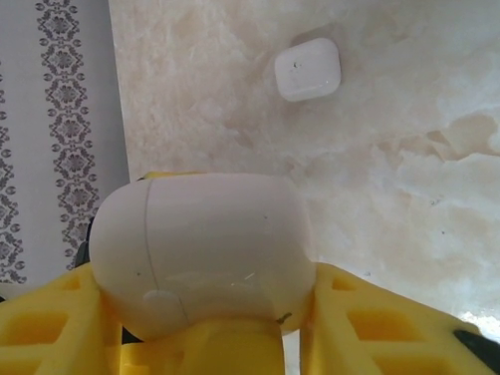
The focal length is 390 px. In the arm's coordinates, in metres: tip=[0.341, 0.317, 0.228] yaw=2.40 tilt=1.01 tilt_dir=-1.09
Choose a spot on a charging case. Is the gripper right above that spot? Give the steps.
Charging case: at (197, 245)
Where the gripper would land: (210, 288)
Gap right in the picture ≈ 0.011 m, ignoring height (the point only appears left of the landing spot because of the viewpoint)
Gap up in the picture ≈ 0.018 m
Picture right, in the arm's axes = (cos(yaw), sin(yaw)) = (cos(2.40), sin(2.40)) = (-0.737, 0.675)
Picture up, in the arm's axes = (-sin(yaw), cos(yaw)) = (-0.675, -0.737)
Move = gap right · picture right + gap up · picture up = 0.011 · (-0.737, 0.675) + 0.018 · (-0.675, -0.737) = (-0.020, -0.006) m
Goal = tip + move = (0.341, 0.317) + (-0.020, -0.006) = (0.321, 0.311) m
Distance to move = √((-0.020)² + (-0.006)²) = 0.021 m
Lined up (within 0.02 m)? 0.021 ≥ 0.02, so no
